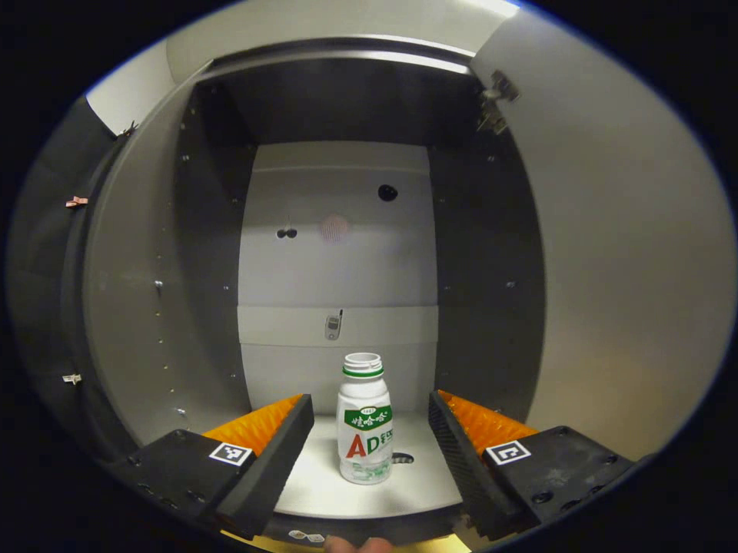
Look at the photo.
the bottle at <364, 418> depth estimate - 0.194 m
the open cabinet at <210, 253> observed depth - 0.290 m
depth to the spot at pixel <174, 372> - 0.182 m
